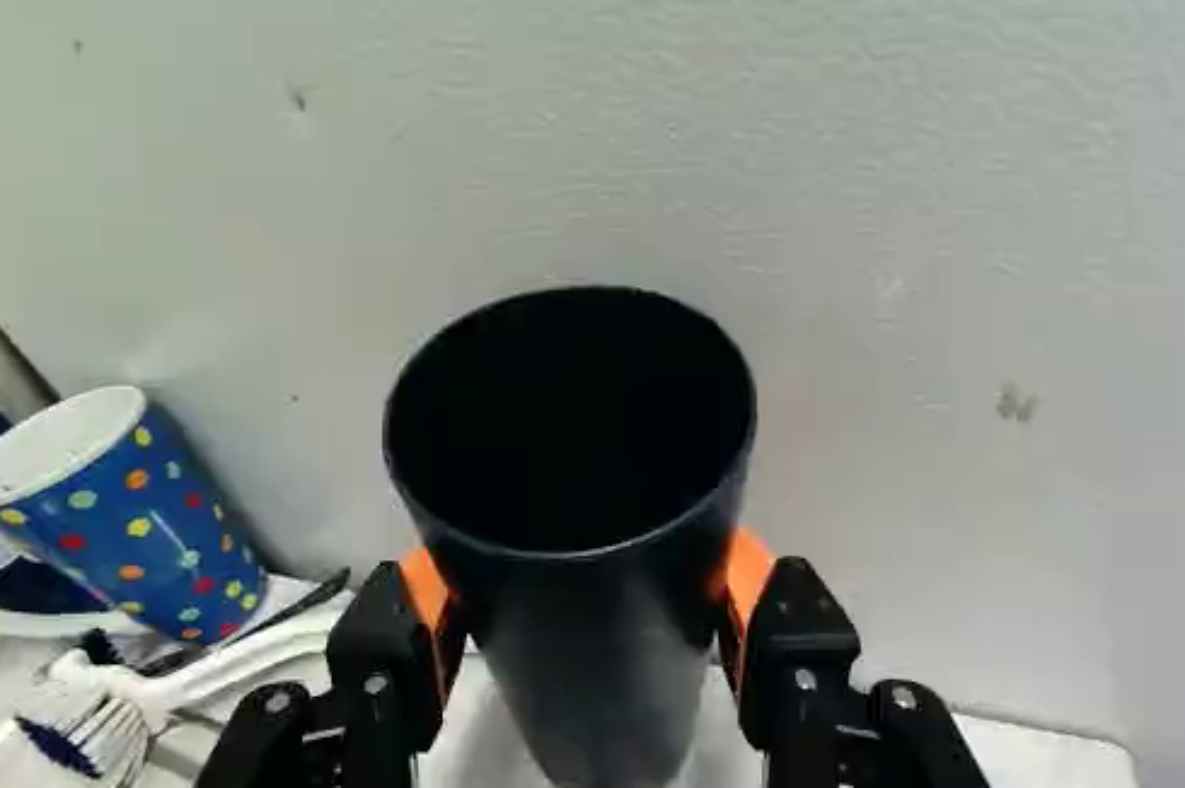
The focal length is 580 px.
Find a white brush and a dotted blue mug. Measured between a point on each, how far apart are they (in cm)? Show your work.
White brush: at (93, 719), depth ~ 27.1 cm
Dotted blue mug: at (93, 484), depth ~ 26.6 cm
Offset in the image plane ~ 11.3 cm
Depth offset = 27.1 - 26.6 = 0.5 cm
Distance = sqrt(offset in the image plane**2 + depth offset**2) = sqrt(11.3**2 + 0.5**2) = 11.3 cm
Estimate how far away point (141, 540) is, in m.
0.292
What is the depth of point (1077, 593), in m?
0.187
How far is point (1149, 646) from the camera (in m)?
0.190
